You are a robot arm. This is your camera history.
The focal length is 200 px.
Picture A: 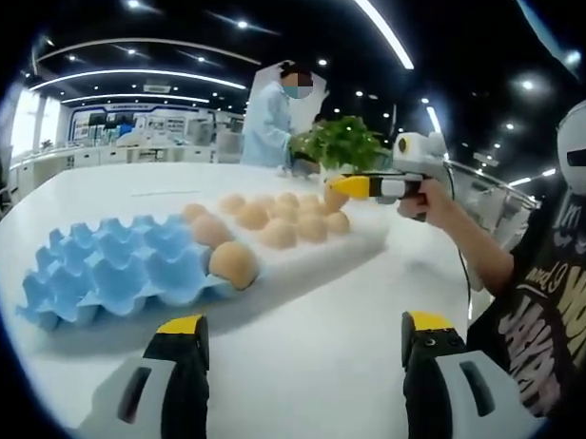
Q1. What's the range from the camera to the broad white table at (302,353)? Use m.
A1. 0.118

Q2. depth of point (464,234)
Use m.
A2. 0.244

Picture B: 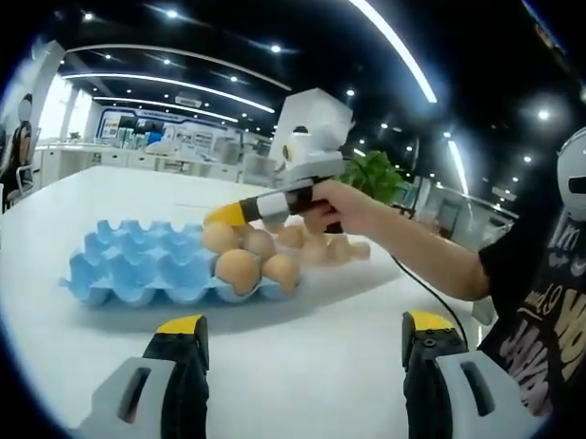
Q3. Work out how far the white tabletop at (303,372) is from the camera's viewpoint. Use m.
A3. 0.114

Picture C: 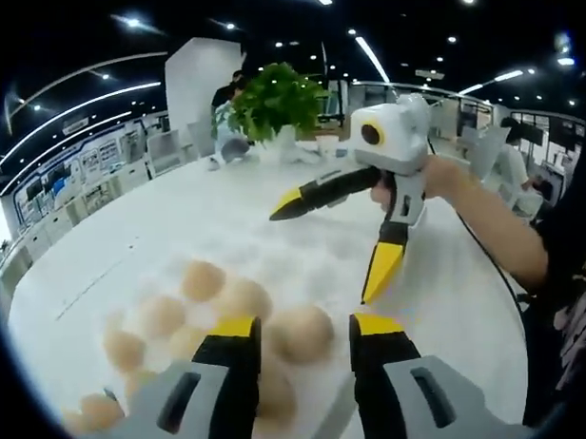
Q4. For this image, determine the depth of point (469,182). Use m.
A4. 0.180

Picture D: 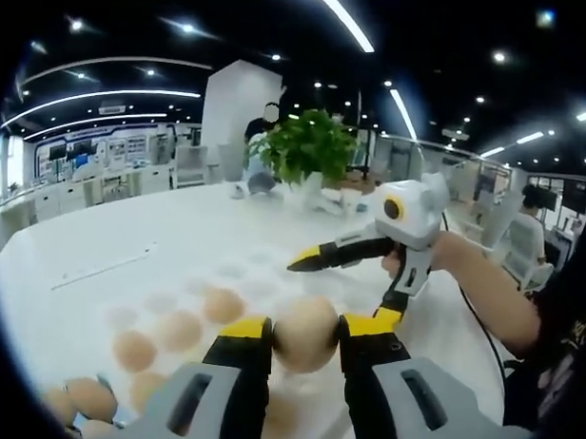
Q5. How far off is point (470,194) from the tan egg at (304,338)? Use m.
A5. 6.436

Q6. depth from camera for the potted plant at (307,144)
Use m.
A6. 0.568

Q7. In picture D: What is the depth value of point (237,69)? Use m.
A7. 2.559

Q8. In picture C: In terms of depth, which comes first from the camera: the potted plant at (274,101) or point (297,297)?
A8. point (297,297)

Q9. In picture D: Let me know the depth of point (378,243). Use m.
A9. 0.238

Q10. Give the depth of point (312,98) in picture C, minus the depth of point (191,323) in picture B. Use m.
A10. 0.438

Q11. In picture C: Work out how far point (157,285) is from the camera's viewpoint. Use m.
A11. 0.166

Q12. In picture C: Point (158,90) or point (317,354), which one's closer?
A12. point (317,354)

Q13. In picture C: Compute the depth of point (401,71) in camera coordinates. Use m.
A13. 3.538

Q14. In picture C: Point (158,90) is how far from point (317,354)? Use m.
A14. 5.324

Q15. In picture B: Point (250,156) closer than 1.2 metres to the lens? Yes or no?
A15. No

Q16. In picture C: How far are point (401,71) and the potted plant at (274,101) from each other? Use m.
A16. 5.405

